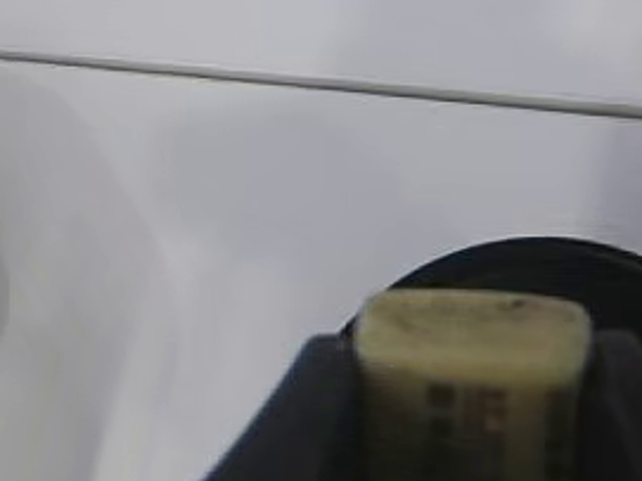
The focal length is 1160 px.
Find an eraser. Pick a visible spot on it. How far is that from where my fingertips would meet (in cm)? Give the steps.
Where the fingertips would meet: at (462, 367), depth ≈ 12.1 cm
Eraser: at (470, 453), depth ≈ 10.9 cm
Ahead = object depth - fingertip depth = 10.9 - 12.1 = -1.2 cm
Right of the fingertips ≈ 0.1 cm
Down from the fingertips ≈ 0.5 cm
Distance = √(ahead² + right² + down²) = √((-1.2)² + 0.1² + 0.5²) = 1.3 cm
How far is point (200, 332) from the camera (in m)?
0.30
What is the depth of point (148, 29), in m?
0.34
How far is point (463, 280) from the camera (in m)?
0.19
